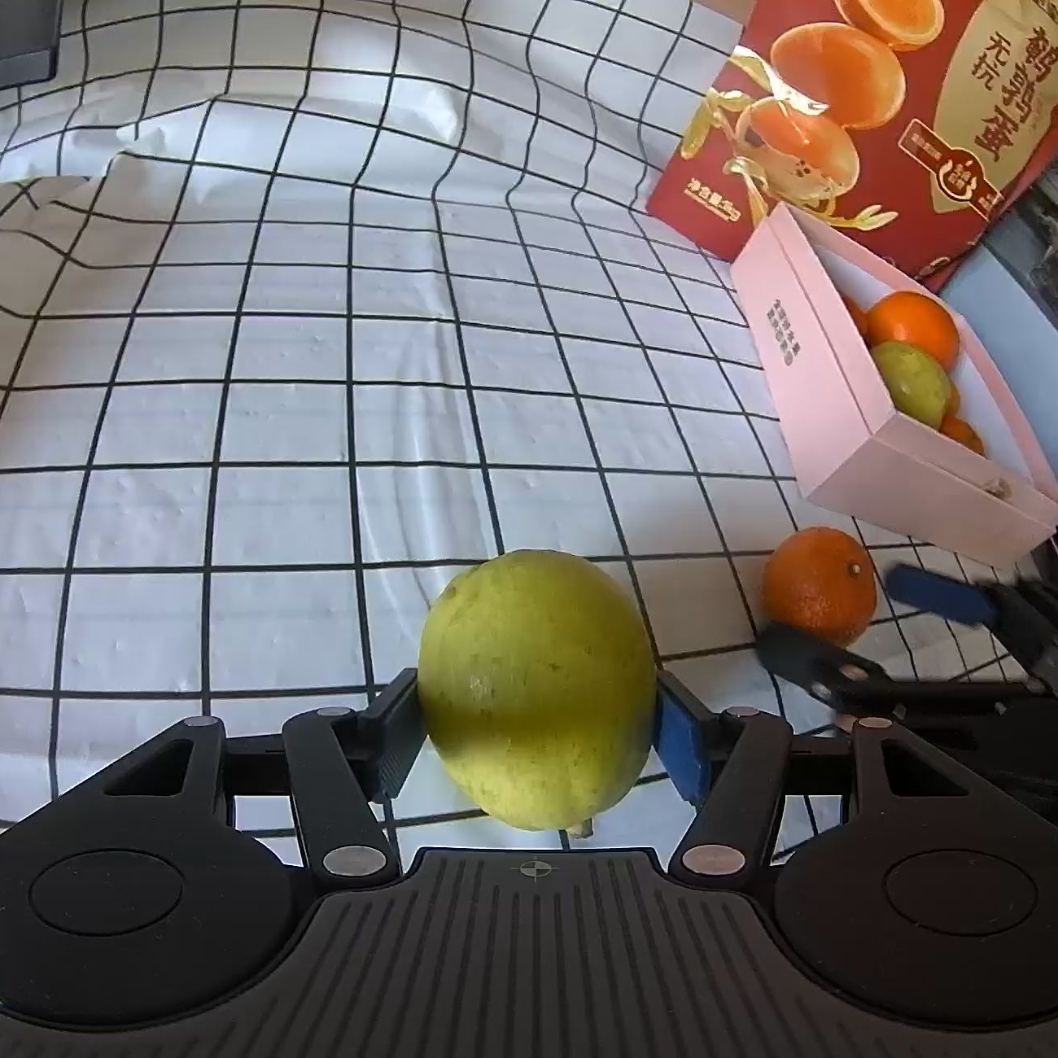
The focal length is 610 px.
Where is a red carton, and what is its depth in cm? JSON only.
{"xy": [890, 123], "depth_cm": 26.9}
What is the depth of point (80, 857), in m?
0.048
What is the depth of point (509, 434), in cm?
22.9
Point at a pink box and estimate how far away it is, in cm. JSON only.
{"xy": [915, 481], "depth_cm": 25.0}
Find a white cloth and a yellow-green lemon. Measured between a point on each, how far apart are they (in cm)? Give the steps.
White cloth: pixel (288, 391), depth ≈ 20.5 cm
Yellow-green lemon: pixel (536, 701), depth ≈ 11.7 cm
Offset in the image plane ≈ 12.3 cm
Depth offset = 20.5 - 11.7 = 8.8 cm
Total distance = sqrt(offset in the image plane^2 + depth offset^2) = sqrt(12.3^2 + 8.8^2) = 15.1 cm
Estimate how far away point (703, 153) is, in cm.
33.4
